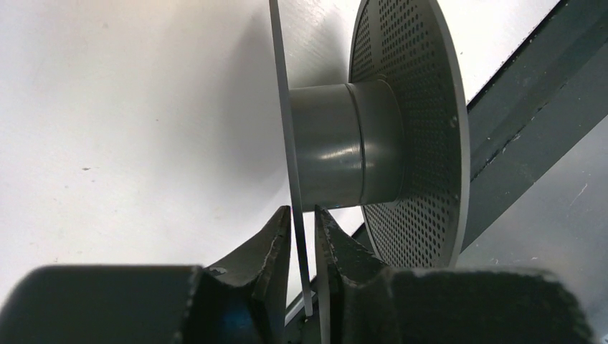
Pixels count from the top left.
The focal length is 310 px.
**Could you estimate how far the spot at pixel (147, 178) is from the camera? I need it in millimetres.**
310mm.

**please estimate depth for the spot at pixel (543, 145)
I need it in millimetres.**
337mm.

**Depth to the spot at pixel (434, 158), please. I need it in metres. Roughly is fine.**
0.13m.

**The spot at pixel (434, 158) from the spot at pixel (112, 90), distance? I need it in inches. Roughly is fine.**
11in.

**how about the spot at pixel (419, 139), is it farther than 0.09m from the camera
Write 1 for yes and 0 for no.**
1

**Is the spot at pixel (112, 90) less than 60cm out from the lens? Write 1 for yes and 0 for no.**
1

